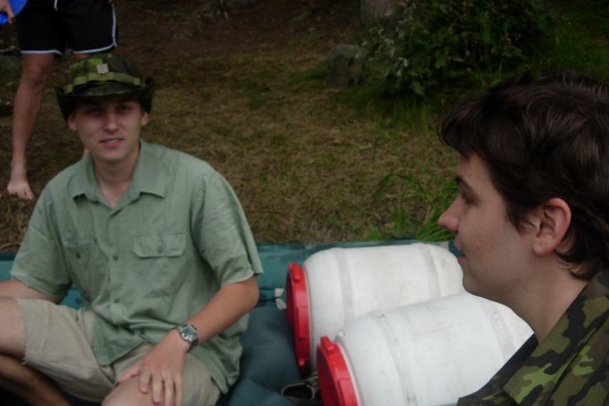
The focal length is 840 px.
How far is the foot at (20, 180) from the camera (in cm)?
368.0
